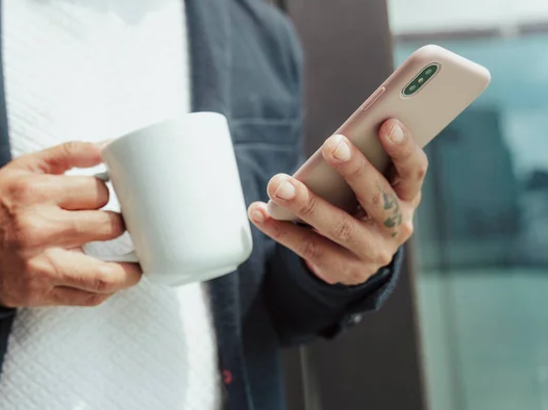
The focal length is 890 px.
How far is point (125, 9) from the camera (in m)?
0.649
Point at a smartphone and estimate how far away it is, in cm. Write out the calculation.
Location: (405, 103)
Edge pixels: (274, 218), (472, 61)
Size in pixels = √((472 − 274)² + (218 − 61)²) = 253 px
Actual size ≈ 14.2 cm
Distance from the camera = focal length × actual size / size in pixels = 890 × 14.2 / 253 = 50.0 cm
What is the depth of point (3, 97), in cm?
59.1
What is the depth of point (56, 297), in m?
0.540
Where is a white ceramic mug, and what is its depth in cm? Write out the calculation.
Location: (180, 198)
Edge pixels: (162, 123), (201, 279)
Size in pixels = √((201 − 162)² + (279 − 123)²) = 161 px
Actual size ≈ 9.5 cm
Distance from the camera = focal length × actual size / size in pixels = 890 × 9.5 / 161 = 52.5 cm
